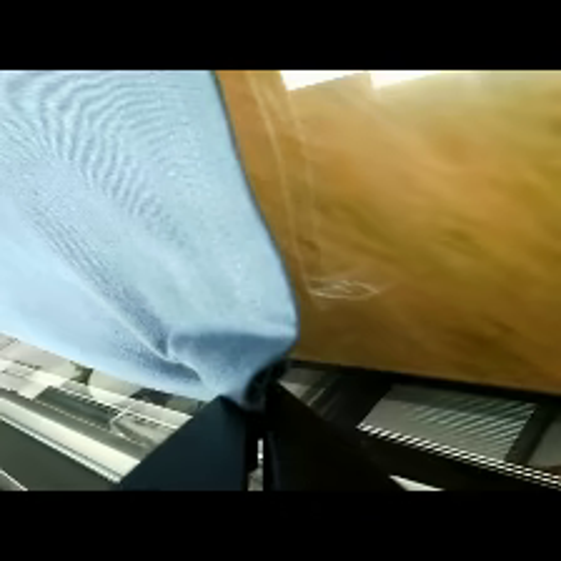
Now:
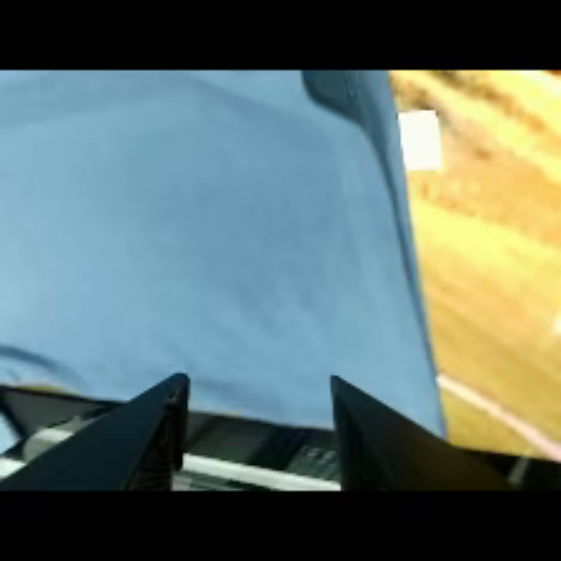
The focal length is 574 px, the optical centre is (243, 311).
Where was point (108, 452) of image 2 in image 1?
on the gripper
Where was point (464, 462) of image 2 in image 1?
on the gripper
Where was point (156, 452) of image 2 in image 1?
on the gripper
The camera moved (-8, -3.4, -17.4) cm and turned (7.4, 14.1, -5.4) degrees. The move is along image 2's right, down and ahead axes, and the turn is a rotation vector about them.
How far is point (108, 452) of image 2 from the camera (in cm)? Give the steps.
In image 1: it moves with the camera, so can't triangulate
Estimated depth ≈ 11.1 cm
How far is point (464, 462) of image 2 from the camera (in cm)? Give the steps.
In image 1: it moves with the camera, so can't triangulate
Estimated depth ≈ 11.0 cm
